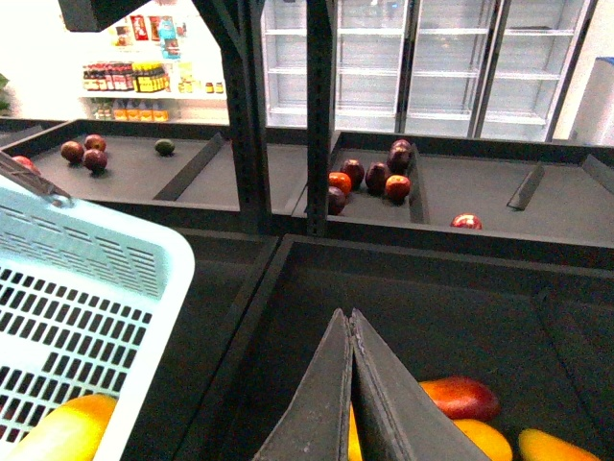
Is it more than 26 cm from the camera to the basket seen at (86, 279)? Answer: Yes.
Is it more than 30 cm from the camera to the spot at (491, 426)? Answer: Yes.
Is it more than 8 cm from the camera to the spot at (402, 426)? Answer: No.
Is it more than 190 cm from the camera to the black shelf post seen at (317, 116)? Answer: No.
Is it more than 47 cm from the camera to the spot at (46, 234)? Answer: No.
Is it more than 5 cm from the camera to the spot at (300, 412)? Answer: Yes.
